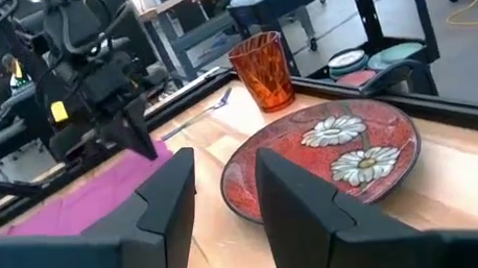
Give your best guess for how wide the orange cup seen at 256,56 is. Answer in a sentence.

To fit around the orange cup seen at 256,56, the fingers should spread 3.1 inches.

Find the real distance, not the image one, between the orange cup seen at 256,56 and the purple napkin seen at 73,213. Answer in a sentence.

Between the orange cup seen at 256,56 and the purple napkin seen at 73,213, the distance is 16.2 inches.

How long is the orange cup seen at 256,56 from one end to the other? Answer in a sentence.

Physically, the orange cup seen at 256,56 is about 5.6 inches in length.

